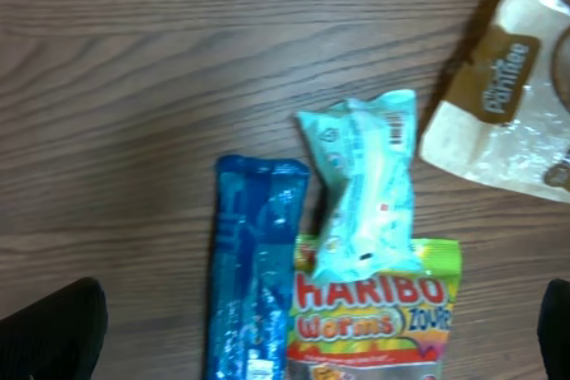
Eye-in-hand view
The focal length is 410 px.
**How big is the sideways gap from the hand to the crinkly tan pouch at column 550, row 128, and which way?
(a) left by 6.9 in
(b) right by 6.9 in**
(b)

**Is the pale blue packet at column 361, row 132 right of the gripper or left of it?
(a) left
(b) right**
(b)

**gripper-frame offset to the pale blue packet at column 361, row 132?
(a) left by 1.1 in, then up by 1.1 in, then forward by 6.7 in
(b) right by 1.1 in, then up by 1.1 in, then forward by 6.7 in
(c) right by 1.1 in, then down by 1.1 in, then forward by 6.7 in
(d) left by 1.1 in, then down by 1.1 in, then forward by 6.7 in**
(c)

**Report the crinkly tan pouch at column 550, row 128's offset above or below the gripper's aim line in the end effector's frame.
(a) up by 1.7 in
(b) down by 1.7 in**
(b)

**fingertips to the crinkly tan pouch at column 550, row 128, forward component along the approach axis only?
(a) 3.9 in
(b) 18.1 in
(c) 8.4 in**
(c)

